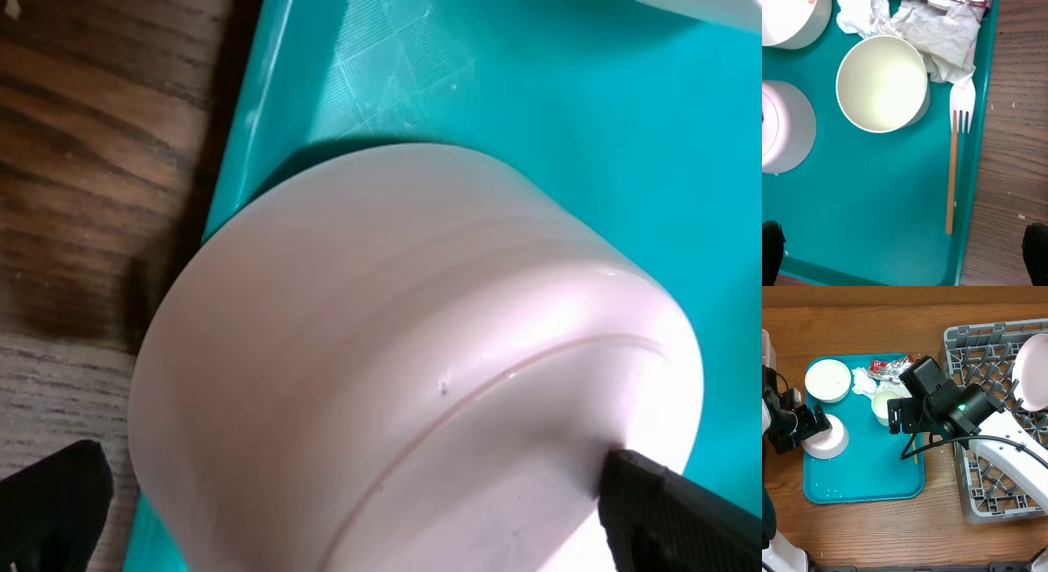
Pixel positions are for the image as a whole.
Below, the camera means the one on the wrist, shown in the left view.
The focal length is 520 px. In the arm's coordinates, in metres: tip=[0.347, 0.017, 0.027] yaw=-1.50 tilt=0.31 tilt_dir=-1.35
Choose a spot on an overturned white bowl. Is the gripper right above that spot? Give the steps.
Overturned white bowl: pixel (419, 350)
Spot straight below the gripper: (306, 363)
Gap right in the picture: about 0.003 m
Gap up in the picture: about 0.035 m
Picture right, in the arm's axes = (cos(yaw), sin(yaw)) = (cos(-1.50), sin(-1.50)) = (0.071, -0.997)
Picture up, in the arm's axes = (-sin(yaw), cos(yaw)) = (0.997, 0.071)
Move = gap right * picture right + gap up * picture up = 0.003 * (0.071, -0.997) + 0.035 * (0.997, 0.071) = (0.035, -0.001) m
Target = tip + move = (0.347, 0.017) + (0.035, -0.001) = (0.382, 0.016) m
Length of the move = sqrt(0.035^2 + (-0.001)^2) = 0.035 m
Lined up (within 0.02 m)? 0.035 >= 0.02, so no
